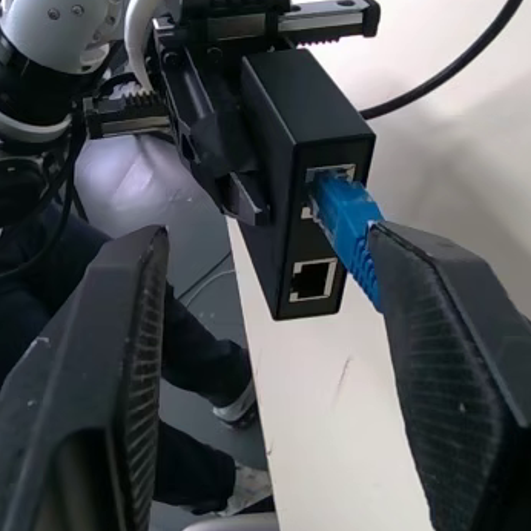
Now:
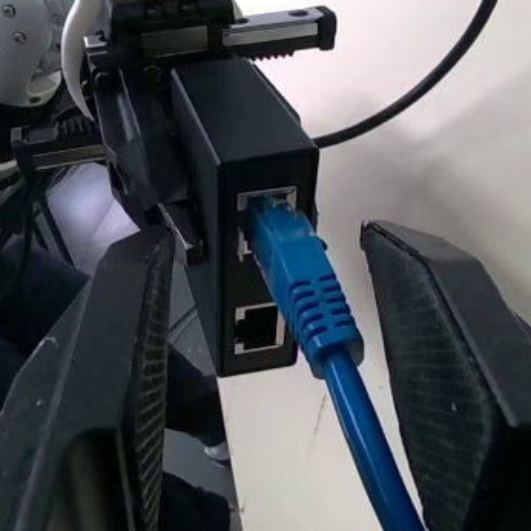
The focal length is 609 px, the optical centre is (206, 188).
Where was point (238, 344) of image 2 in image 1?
[293, 293]
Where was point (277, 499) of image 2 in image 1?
[303, 439]
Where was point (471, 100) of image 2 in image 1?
[497, 87]
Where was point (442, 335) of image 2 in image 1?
on the gripper
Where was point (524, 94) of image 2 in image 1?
out of view
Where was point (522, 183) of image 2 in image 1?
out of view
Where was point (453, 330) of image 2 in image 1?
on the gripper
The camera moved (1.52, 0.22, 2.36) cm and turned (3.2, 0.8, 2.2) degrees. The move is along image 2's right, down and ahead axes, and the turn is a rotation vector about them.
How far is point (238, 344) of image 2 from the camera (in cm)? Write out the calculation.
Match in image 1: (293, 293)
Lens distortion: small
Corrected for the turn = (293, 293) rotated by (-3.2, -0.8, -2.2) degrees = (290, 325)
Disparity in x = 290 - 238 = 52 px
Pixels from centre = 290 - 206 = 84 px
Depth = (focal length * move right - pixels from centre * move ahead) / disparity = (609 * 1.52 - 84 * 2.36) / 52 = (925.68 - 198.24) / 52 = 727.44 / 52 = 14.0 cm
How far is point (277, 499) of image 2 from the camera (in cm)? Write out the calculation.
Match in image 1: (303, 439)
Lens distortion: small
Corrected for the turn = (303, 439) rotated by (-3.2, -0.8, -2.2) degrees = (307, 475)
Disparity in x = 307 - 277 = 30 px
Pixels from centre = 307 - 206 = 101 px
Depth = (focal length * move right - pixels from centre * move ahead) / disparity = (609 * 1.52 - 101 * 2.36) / 30 = (925.68 - 238.36) / 30 = 687.32 / 30 = 22.9 cm
